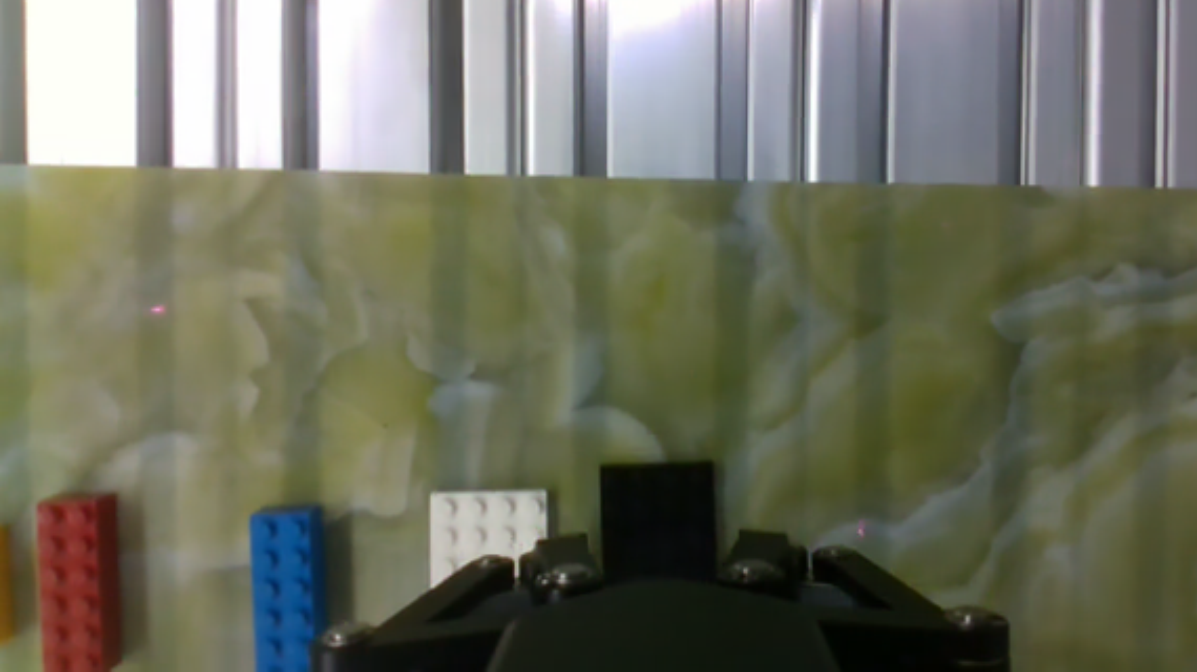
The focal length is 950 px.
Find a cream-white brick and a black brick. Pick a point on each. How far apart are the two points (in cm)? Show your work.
Cream-white brick: at (490, 538), depth: about 26.5 cm
Black brick: at (658, 505), depth: about 26.3 cm
Offset in the image plane: about 4.8 cm
Depth offset = 26.5 - 26.3 = 0.2 cm
Distance = sqrt(offset in the image plane^2 + depth offset^2) = sqrt(4.8^2 + 0.2^2) = 4.8 cm
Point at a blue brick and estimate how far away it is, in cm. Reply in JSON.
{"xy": [286, 586], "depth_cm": 25.7}
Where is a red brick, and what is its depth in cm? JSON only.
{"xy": [78, 580], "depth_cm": 25.3}
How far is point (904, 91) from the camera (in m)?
0.27
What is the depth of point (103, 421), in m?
0.26
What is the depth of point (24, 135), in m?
0.26
